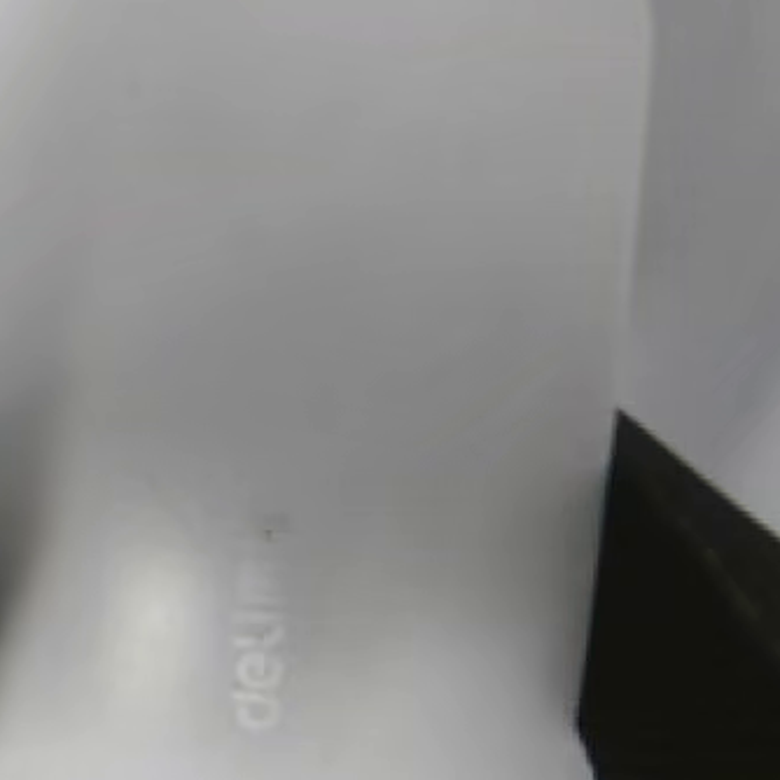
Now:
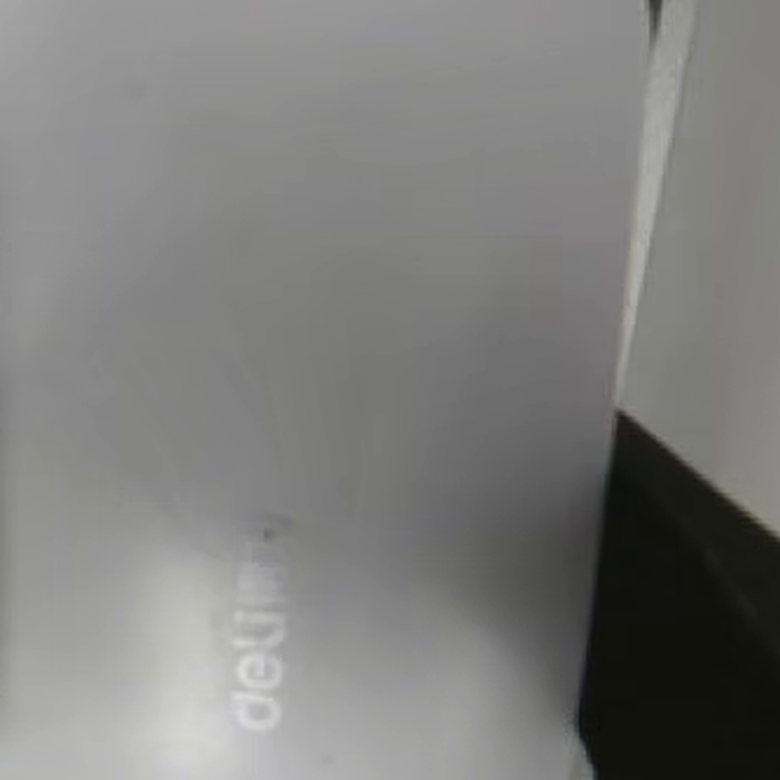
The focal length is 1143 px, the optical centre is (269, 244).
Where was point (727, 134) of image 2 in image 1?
out of view
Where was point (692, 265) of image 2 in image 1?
out of view
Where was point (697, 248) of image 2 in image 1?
out of view
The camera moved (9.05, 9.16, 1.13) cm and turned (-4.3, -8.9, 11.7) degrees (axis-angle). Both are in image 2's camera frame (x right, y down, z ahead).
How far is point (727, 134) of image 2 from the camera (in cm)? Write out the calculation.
In image 1: out of view, so can't triangulate
Estimated depth ≈ 16.2 cm
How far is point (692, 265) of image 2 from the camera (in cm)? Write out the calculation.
In image 1: out of view, so can't triangulate
Estimated depth ≈ 17.0 cm
